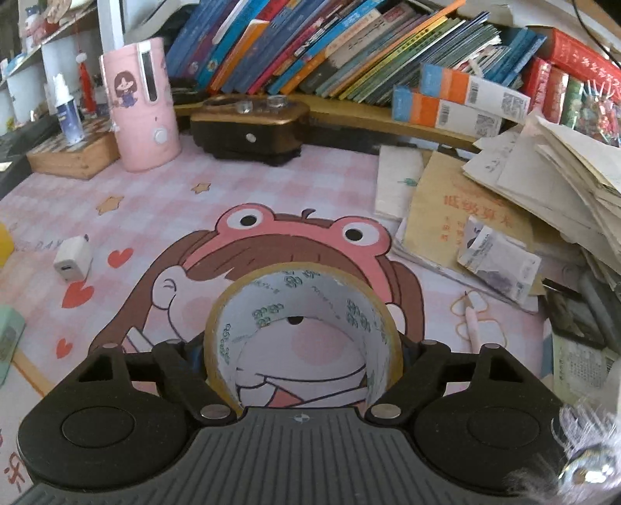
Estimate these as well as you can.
point (500, 337) camera range (meters): 0.149
measured distance point (181, 375) to point (500, 337) (meters): 0.181
closer to viewer point (181, 375) vs point (314, 46): point (181, 375)
point (259, 465) depth from viewpoint (meters): 0.042
